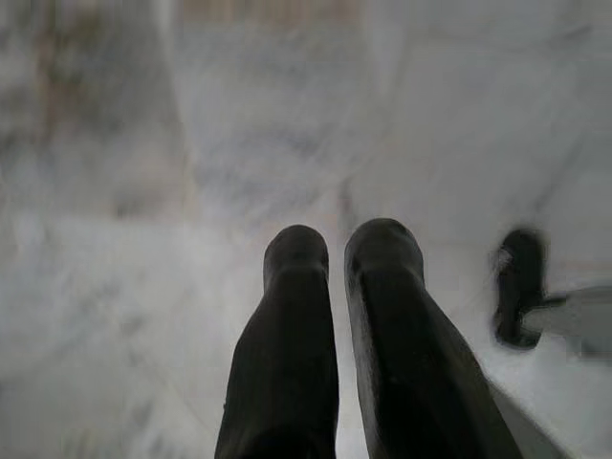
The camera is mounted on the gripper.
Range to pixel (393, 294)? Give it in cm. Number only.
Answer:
6.7
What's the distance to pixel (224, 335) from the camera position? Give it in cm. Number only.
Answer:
62.5
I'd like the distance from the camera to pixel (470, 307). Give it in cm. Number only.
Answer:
59.9
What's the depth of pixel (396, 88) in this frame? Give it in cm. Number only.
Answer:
58.2
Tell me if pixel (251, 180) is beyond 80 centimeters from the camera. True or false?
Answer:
False
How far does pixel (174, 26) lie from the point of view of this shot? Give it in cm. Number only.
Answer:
58.2
